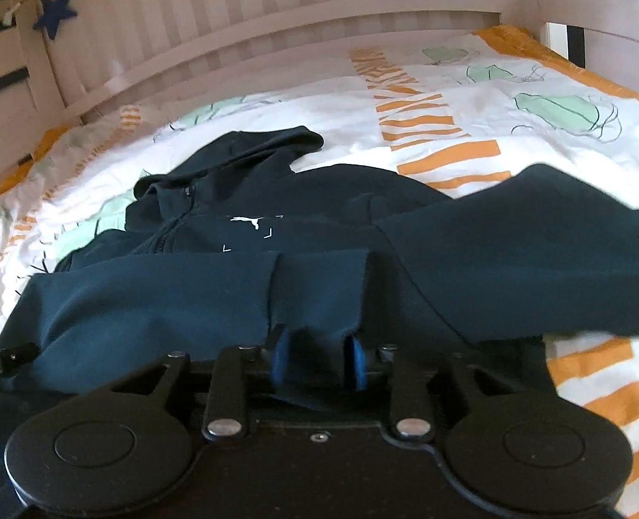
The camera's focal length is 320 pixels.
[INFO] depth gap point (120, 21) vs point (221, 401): 720 mm
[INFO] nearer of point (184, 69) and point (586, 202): point (586, 202)
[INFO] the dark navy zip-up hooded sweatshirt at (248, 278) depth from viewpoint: 155 mm
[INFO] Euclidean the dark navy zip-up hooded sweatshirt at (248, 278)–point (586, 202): 197 mm
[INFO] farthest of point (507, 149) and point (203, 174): point (203, 174)
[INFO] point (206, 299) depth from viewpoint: 156 mm
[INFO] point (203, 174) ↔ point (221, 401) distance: 311 mm
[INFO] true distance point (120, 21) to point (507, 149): 1353 mm
